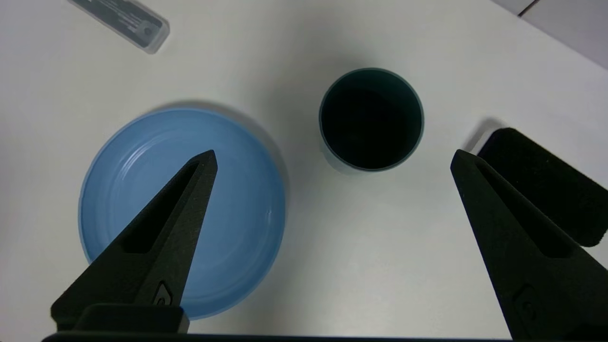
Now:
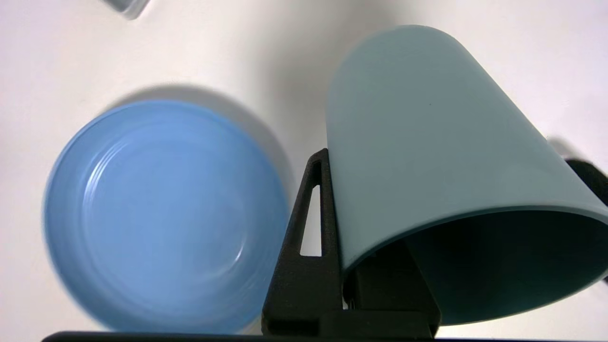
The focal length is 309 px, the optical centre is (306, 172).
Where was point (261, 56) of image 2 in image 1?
[254, 72]
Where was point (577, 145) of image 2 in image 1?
[505, 120]
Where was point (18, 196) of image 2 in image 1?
[58, 197]
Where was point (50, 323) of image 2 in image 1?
hidden
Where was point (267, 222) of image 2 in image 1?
[265, 200]
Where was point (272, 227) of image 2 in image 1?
[269, 204]
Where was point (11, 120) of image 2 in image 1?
[55, 135]
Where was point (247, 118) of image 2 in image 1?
[245, 119]
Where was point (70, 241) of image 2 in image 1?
[101, 228]
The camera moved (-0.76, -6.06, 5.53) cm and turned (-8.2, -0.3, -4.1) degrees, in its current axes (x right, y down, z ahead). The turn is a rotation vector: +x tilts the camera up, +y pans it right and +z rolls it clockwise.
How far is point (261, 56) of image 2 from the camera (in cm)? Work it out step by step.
Match in image 1: (254, 72)
Lens distortion: small
Corrected for the turn = (254, 72) rotated by (8.2, 0.3, 4.1) degrees = (262, 17)
Shift in y = 17 - 56 = -39 px
Pixels from centre = 17 - 172 = -155 px
Depth = (focal length * move down - pixels from centre * move ahead) / shift = (309 * (-6.06) - (-155) * 5.53) / (-39) = (-1872.54 - (-857.15)) / (-39) = -1015.39 / (-39) = 26.0 cm
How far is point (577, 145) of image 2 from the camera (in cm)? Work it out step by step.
Match in image 1: (505, 120)
Lens distortion: small
Corrected for the turn = (505, 120) rotated by (8.2, 0.3, 4.1) degrees = (519, 88)
Shift in x = 519 - 577 = -58 px
Pixels from centre = 519 - 306 = 213 px
Depth = (focal length * move right - pixels from centre * move ahead) / shift = (309 * (-0.76) - 213 * 5.53) / (-58) = (-234.84 - 1177.89) / (-58) = -1412.73 / (-58) = 24.4 cm
